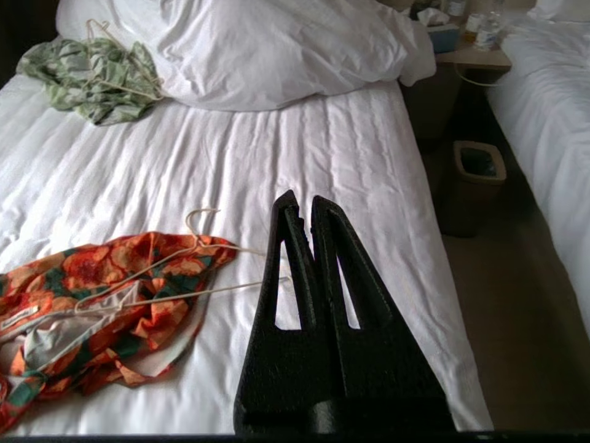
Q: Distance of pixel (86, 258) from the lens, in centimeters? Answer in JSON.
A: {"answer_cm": 63.9}
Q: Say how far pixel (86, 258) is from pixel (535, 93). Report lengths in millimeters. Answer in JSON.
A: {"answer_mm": 1395}
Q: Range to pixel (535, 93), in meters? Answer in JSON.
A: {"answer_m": 1.322}
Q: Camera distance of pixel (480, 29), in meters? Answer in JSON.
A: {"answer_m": 1.601}
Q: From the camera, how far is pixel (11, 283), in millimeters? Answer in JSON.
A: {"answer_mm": 601}
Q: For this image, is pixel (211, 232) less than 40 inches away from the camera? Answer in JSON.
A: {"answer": true}
